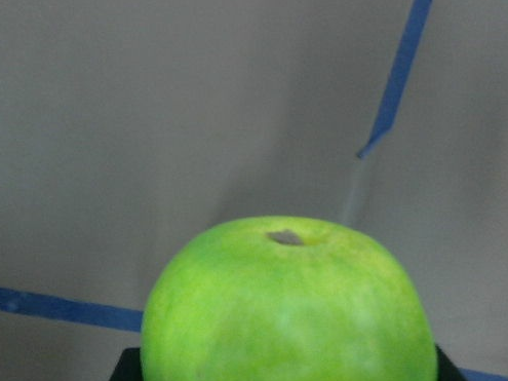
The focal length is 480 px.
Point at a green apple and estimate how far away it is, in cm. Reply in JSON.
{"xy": [284, 326], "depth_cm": 12.8}
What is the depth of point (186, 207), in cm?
21.0
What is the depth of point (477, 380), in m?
0.259
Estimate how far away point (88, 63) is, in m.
0.194
